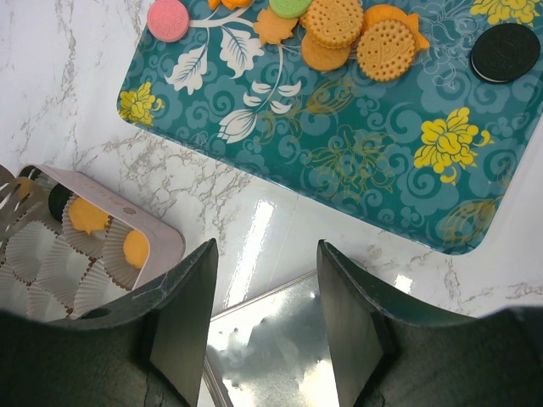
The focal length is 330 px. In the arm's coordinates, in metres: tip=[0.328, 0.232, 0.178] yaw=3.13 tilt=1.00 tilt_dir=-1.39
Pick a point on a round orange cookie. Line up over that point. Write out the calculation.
Round orange cookie: pixel (323, 58)
Where the gripper would land: (317, 245)
Gap right in the image ≈ 0.014 m
Gap up in the image ≈ 0.163 m
Image right, in the arm's axes = (cos(yaw), sin(yaw)) = (cos(3.13), sin(3.13)) = (-1.000, 0.012)
Image up, in the arm's axes = (-sin(yaw), cos(yaw)) = (-0.012, -1.000)
Move = gap right × image right + gap up × image up = 0.014 × (-1.000, 0.012) + 0.163 × (-0.012, -1.000) = (-0.016, -0.163) m
Target = tip + move = (0.328, 0.232) + (-0.016, -0.163) = (0.312, 0.069) m
Length of the move = √((-0.016)² + (-0.163)²) = 0.164 m
Lined up to begin with (within 0.02 m)? 0.164 ≥ 0.02, so no
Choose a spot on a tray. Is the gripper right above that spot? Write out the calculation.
Tray: pixel (413, 154)
Where the gripper would land: (317, 245)
Gap right in the image ≈ 0.085 m
Gap up in the image ≈ 0.077 m
Image right, in the arm's axes = (cos(yaw), sin(yaw)) = (cos(3.13), sin(3.13)) = (-1.000, 0.012)
Image up, in the arm's axes = (-sin(yaw), cos(yaw)) = (-0.012, -1.000)
Move = gap right × image right + gap up × image up = 0.085 × (-1.000, 0.012) + 0.077 × (-0.012, -1.000) = (-0.086, -0.076) m
Target = tip + move = (0.328, 0.232) + (-0.086, -0.076) = (0.242, 0.156) m
Length of the move = √((-0.086)² + (-0.076)²) = 0.115 m
Lined up (within 0.02 m)? 0.115 ≥ 0.02, so no
